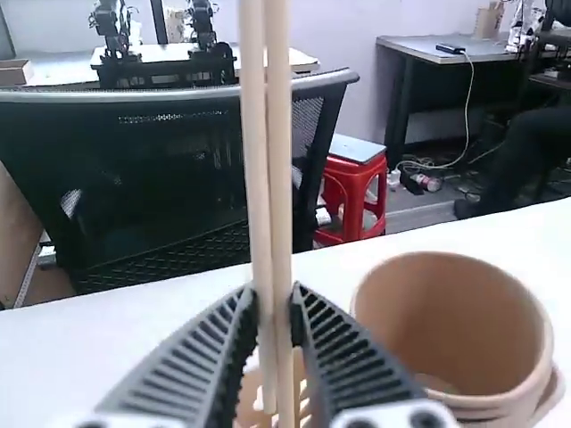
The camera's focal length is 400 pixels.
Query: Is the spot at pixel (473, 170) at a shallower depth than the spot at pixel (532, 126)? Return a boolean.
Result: False
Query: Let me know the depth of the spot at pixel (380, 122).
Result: 203 centimetres
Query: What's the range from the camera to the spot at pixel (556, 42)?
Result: 130 centimetres
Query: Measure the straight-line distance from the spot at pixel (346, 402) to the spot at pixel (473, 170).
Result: 207 centimetres
